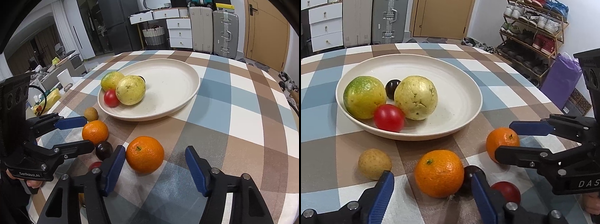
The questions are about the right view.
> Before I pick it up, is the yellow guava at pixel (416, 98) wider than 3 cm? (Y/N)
Y.
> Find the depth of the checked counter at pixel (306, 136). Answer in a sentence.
The estimated depth of the checked counter at pixel (306, 136) from the camera is 17.1 cm.
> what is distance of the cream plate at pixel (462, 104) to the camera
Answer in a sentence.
The z-distance from the camera to the cream plate at pixel (462, 104) is 25.7 cm.
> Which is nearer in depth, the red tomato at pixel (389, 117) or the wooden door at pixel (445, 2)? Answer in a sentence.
Of the red tomato at pixel (389, 117) and the wooden door at pixel (445, 2), the camera is closer to the red tomato.
